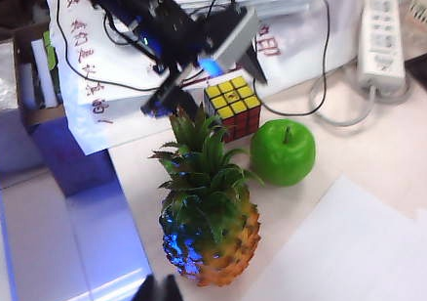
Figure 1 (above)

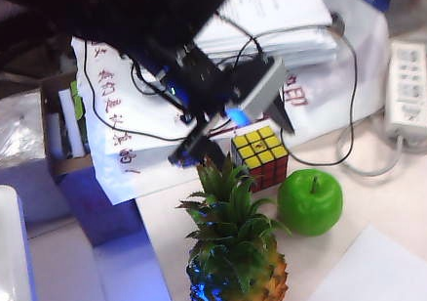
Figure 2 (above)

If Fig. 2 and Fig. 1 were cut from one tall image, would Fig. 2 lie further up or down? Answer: Up.
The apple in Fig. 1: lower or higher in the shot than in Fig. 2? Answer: Higher.
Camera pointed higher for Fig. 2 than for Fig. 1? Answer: Yes.
